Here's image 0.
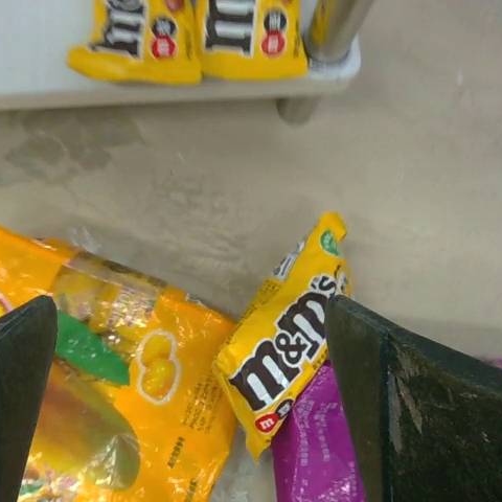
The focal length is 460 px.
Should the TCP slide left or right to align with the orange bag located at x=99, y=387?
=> left
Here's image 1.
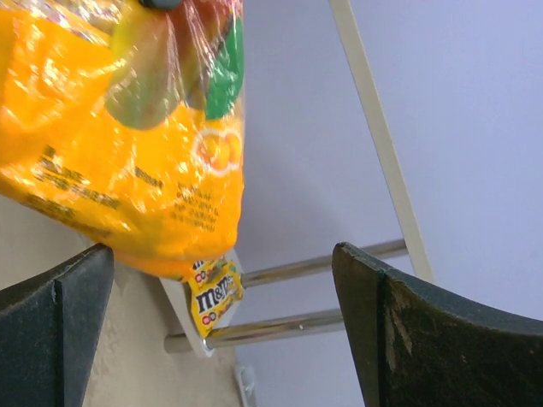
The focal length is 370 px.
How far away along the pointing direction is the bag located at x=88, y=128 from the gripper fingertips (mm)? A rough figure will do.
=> 17 millimetres
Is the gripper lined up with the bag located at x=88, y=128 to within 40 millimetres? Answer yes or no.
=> no
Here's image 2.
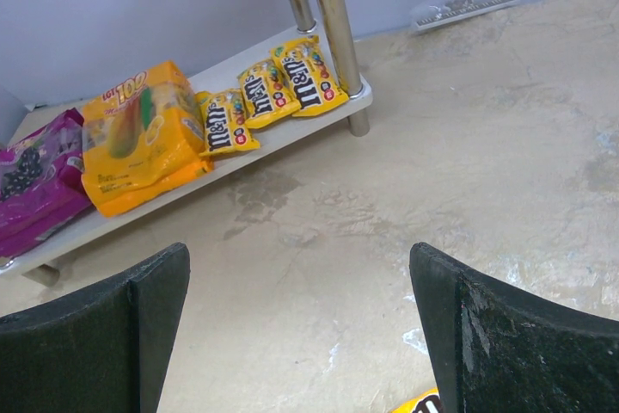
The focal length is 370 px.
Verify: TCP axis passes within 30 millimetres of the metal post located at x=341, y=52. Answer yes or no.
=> no
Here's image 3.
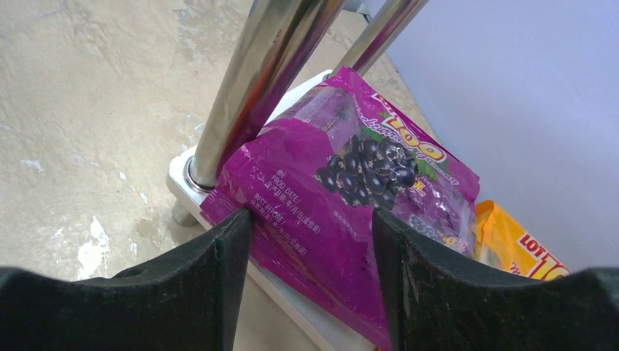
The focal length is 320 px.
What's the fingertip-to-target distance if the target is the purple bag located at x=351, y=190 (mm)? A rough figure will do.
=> 30 millimetres
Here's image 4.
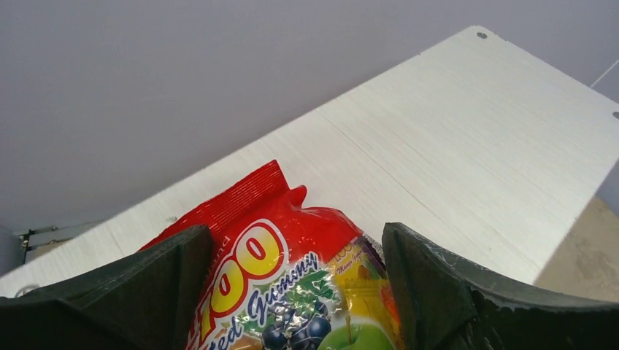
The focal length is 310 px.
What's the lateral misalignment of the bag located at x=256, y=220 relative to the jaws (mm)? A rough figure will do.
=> 19 millimetres left
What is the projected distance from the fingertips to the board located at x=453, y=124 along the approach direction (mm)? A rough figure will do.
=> 136 millimetres
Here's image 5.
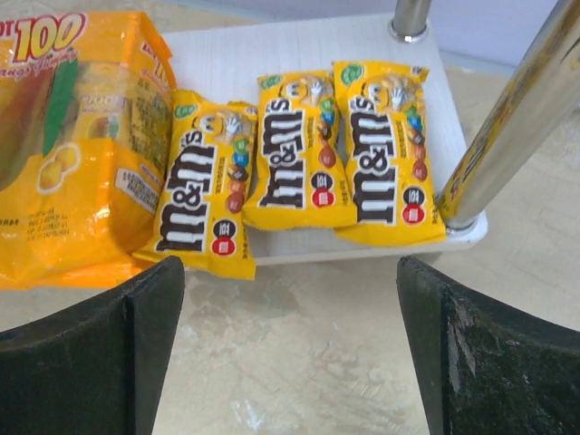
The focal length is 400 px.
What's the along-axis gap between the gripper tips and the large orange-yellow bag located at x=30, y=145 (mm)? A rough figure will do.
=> 87 millimetres
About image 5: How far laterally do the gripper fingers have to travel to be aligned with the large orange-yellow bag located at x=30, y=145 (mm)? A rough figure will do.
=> 145 millimetres left
